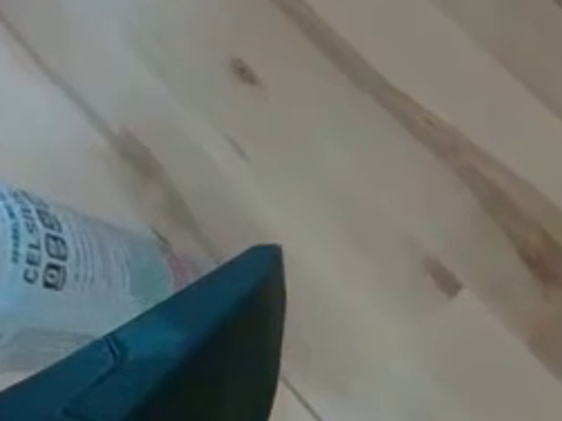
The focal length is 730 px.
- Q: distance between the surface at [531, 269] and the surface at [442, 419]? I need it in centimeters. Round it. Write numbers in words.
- eight centimetres
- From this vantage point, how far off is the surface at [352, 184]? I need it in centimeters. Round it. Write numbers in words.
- thirty-five centimetres
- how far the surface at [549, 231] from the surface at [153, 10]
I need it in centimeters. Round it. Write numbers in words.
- twenty-four centimetres
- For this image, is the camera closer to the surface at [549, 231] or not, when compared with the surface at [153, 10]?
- yes
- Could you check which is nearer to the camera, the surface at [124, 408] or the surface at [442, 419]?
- the surface at [124, 408]
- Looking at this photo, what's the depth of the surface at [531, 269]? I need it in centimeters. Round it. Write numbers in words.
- thirty-two centimetres
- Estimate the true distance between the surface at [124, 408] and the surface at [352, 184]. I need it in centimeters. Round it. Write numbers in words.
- twenty-nine centimetres
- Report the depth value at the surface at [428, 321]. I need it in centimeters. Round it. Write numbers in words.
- thirty-three centimetres
